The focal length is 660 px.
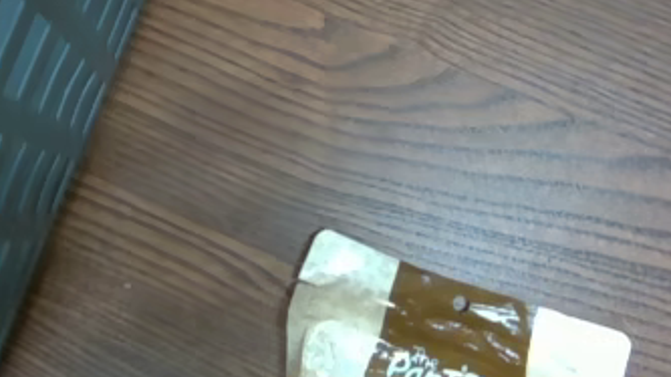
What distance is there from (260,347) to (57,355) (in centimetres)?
10.2

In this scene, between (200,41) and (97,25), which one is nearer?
(97,25)

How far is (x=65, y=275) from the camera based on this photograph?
1.037 feet

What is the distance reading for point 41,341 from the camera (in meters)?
0.313

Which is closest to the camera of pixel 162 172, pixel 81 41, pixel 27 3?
pixel 27 3

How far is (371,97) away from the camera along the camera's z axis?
0.332 metres

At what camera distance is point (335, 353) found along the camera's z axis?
0.991 feet

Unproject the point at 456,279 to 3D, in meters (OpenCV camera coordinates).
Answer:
(0.058, 0.044, 0.328)

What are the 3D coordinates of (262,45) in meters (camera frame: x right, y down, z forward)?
(-0.038, -0.073, 0.331)

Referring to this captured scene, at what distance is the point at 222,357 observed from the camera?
0.318 metres

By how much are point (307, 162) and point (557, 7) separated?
0.485ft

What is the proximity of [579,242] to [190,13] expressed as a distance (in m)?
0.225

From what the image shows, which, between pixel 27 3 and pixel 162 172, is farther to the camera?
pixel 162 172

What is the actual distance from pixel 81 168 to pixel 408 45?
0.579 feet

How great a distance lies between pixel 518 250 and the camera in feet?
1.087

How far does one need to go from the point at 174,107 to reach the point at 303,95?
0.215ft

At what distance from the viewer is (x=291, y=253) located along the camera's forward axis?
0.324 metres

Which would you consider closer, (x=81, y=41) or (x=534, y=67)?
(x=81, y=41)

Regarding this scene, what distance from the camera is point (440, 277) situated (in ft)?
1.075

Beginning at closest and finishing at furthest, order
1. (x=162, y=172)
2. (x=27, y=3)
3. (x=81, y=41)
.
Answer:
1. (x=27, y=3)
2. (x=81, y=41)
3. (x=162, y=172)

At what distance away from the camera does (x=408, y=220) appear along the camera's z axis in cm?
32.9

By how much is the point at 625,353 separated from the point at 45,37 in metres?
0.291

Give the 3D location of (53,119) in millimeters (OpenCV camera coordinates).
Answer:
(-112, -27, 250)
